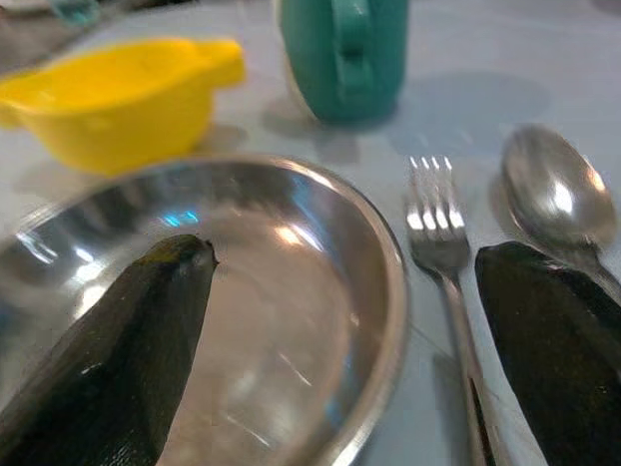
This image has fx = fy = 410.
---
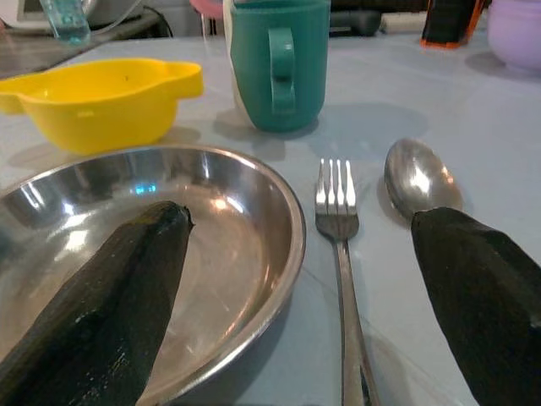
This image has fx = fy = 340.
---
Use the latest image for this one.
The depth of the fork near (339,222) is 0.180 metres.
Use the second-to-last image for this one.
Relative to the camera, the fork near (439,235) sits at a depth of 0.164 metres.
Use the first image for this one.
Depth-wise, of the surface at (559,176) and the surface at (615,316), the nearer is the surface at (615,316).
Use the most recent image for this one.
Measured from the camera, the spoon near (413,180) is 0.193 metres away.
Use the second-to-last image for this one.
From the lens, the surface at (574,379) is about 0.065 metres away.
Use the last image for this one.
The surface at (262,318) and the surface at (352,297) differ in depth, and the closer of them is the surface at (262,318).
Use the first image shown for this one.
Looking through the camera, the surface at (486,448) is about 0.105 metres away.
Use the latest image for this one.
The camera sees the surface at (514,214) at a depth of 0.190 metres.
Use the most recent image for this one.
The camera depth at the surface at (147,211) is 0.089 metres.
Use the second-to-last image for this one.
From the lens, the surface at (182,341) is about 0.079 metres away.
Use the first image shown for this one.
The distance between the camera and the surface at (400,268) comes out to 0.125 metres.
